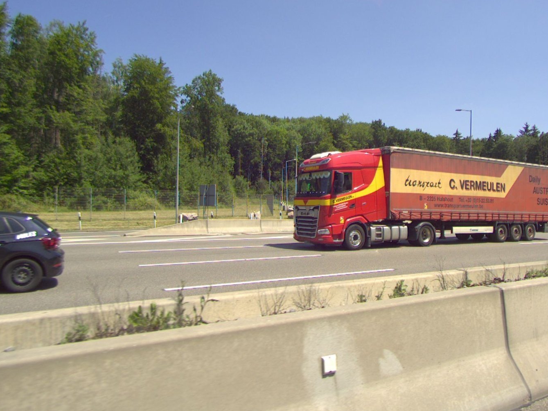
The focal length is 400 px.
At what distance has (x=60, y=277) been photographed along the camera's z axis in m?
8.45

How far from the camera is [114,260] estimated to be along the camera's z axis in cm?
810

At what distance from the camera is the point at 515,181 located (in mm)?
20805

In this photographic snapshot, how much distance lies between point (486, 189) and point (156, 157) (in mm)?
48839

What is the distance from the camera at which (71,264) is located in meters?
7.65

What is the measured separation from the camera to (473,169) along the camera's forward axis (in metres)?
19.1

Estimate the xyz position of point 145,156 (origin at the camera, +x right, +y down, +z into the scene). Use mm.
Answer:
(-19541, -7141, 61852)

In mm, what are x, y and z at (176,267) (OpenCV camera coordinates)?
(-2401, 1461, 9988)

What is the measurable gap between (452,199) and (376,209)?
4674 millimetres

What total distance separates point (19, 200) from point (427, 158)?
1459 inches

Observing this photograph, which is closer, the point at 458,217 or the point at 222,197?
the point at 458,217

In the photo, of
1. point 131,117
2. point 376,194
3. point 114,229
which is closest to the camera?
point 114,229

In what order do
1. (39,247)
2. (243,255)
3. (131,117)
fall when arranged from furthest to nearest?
(131,117), (243,255), (39,247)

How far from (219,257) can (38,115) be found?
170 ft

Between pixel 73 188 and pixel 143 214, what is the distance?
1147cm

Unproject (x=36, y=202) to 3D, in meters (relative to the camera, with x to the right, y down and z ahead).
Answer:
(-22.85, -0.29, 39.27)

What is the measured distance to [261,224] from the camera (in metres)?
25.4

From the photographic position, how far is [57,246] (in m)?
7.57

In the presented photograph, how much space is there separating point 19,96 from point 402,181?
47239mm

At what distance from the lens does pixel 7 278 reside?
23.6 ft

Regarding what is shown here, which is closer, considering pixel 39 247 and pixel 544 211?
pixel 39 247

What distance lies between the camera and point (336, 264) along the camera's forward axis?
35.4ft

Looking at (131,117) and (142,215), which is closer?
(142,215)
